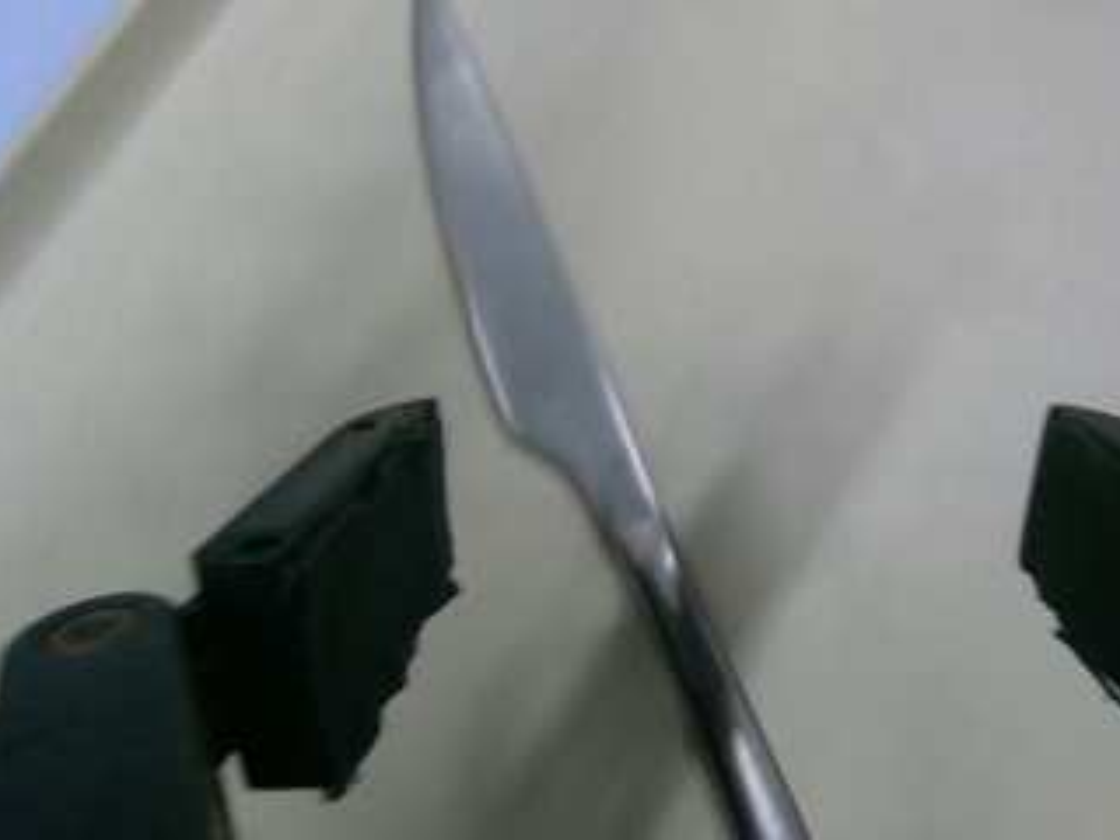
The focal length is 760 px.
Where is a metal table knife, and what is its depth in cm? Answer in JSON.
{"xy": [540, 362], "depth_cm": 15.4}
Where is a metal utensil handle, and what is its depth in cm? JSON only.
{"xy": [754, 792], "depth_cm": 15.0}
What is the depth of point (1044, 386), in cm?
16.8
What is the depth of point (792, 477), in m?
0.158
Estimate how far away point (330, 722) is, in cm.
6.8
